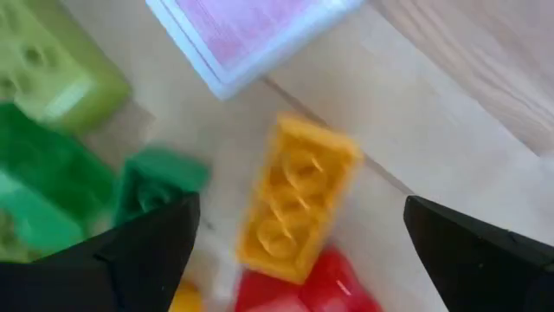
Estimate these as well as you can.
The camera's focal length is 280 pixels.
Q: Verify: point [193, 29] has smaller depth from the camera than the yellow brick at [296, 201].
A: yes
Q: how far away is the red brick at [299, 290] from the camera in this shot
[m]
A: 0.119 metres.
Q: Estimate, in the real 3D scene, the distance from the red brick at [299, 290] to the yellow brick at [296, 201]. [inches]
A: Estimated: 1.6 inches.
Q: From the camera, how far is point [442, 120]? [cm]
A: 11.3 centimetres, roughly.
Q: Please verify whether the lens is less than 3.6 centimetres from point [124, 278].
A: no
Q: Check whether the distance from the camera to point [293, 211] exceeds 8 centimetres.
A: yes
